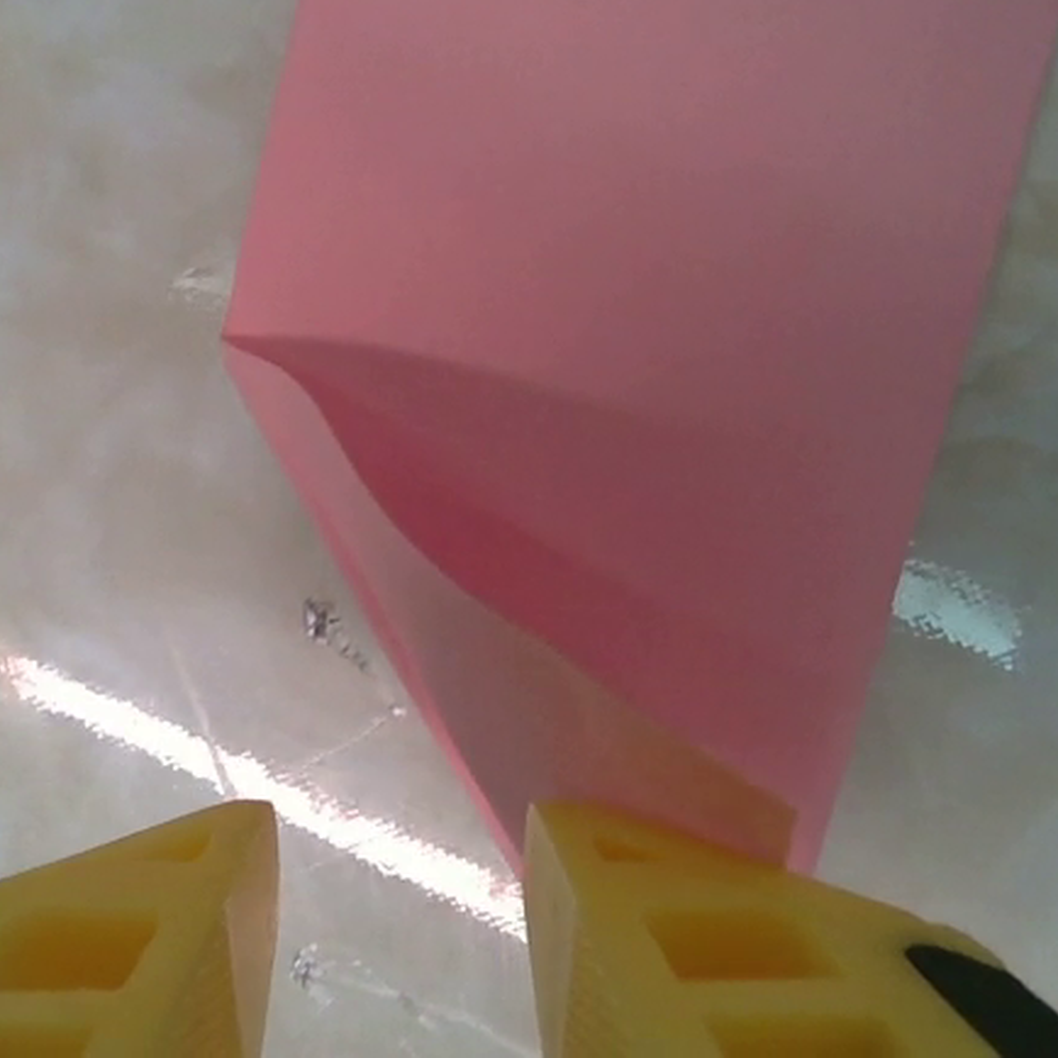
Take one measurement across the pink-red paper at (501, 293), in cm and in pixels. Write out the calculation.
Real size ≈ 9.9 cm
Opposite edges: (248, 232), (946, 402)
Size in the image = √((946 - 248)² + (402 - 232)²) = 718 px
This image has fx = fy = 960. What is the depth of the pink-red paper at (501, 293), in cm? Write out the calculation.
Depth = focal length · real size / size in the image = 960 · 9.9 / 718 = 13.2 cm
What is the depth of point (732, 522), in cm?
13.1
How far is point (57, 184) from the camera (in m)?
0.14
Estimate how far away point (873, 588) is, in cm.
13.1
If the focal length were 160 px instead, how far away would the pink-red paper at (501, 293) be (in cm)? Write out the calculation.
Depth = focal length · real size / size in the image = 160 · 9.9 / 718 = 2.2 cm
